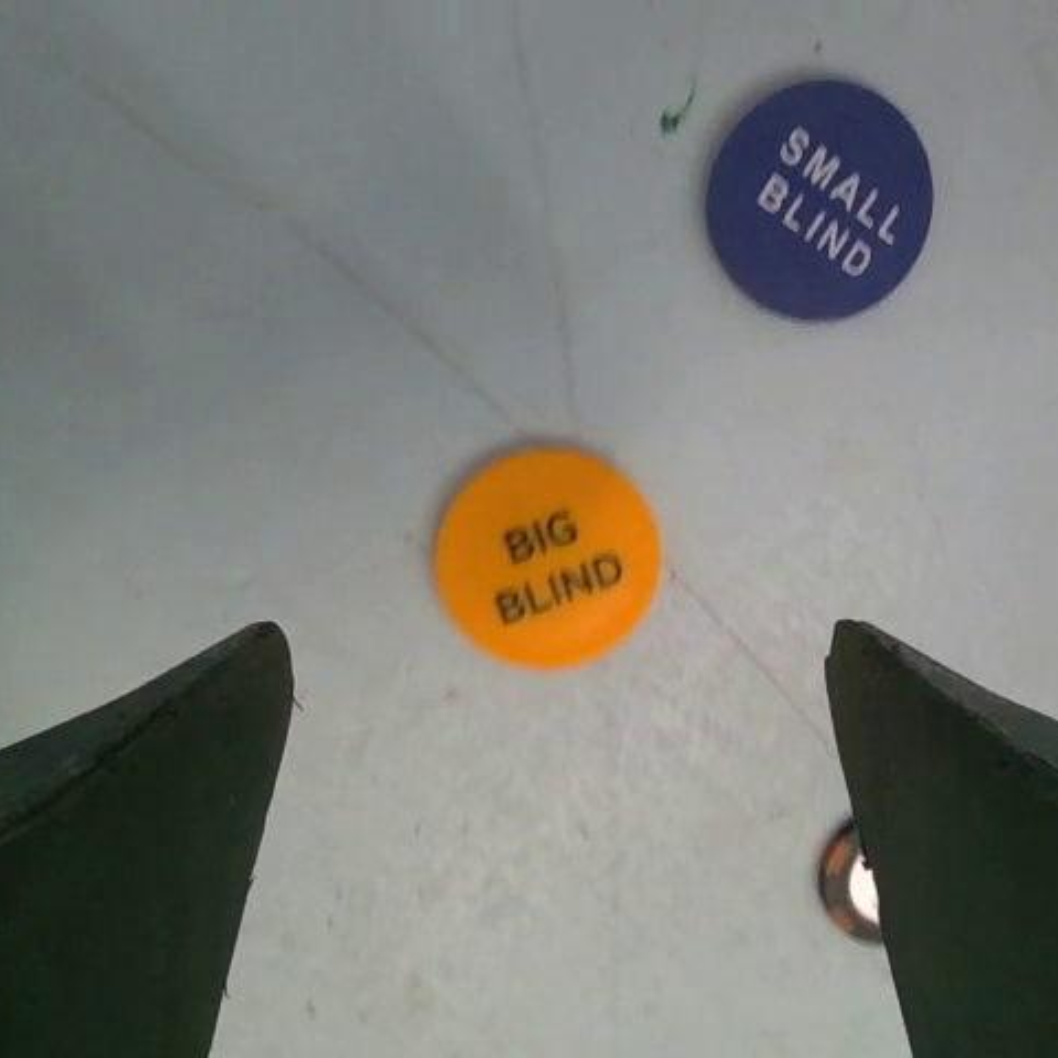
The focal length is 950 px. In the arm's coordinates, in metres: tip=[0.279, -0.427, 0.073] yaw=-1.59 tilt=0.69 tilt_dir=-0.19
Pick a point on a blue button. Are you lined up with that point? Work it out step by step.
Blue button: pixel (821, 199)
Going straight down, the gripper lands at: (522, 563)
Offset right in the picture ≈ 0.063 m
Offset up in the picture ≈ 0.076 m
Picture right, in the arm's axes = (cos(yaw), sin(yaw)) = (cos(-1.59), sin(-1.59)) = (-0.019, -1.000)
Picture up, in the arm's axes = (-sin(yaw), cos(yaw)) = (1.000, -0.019)
Move = offset right × picture right + offset up × picture up = 0.063 × (-0.019, -1.000) + 0.076 × (1.000, -0.019) = (0.075, -0.064) m
Goal = tip + move = (0.279, -0.427) + (0.075, -0.064) = (0.354, -0.491) m
Distance to move = √(0.075² + (-0.064)²) = 0.099 m
Lined up (within 0.02 m)? 0.099 ≥ 0.02, so no
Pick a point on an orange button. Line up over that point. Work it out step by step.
Orange button: pixel (547, 556)
Going straight down, the gripper lands at: (522, 563)
Offset right in the picture ≈ 0.005 m
Offset up in the picture ≈ 0.002 m
Picture right, in the arm's axes = (cos(yaw), sin(yaw)) = (cos(-1.59), sin(-1.59)) = (-0.019, -1.000)
Picture up, in the arm's axes = (-sin(yaw), cos(yaw)) = (1.000, -0.019)
Move = offset right × picture right + offset up × picture up = 0.005 × (-0.019, -1.000) + 0.002 × (1.000, -0.019) = (0.002, -0.005) m
Goal = tip + move = (0.279, -0.427) + (0.002, -0.005) = (0.281, -0.432) m
Distance to move = √(0.002² + (-0.005)²) = 0.005 m
Lined up before moving (within 0.02 m)? 0.005 < 0.02, so yes
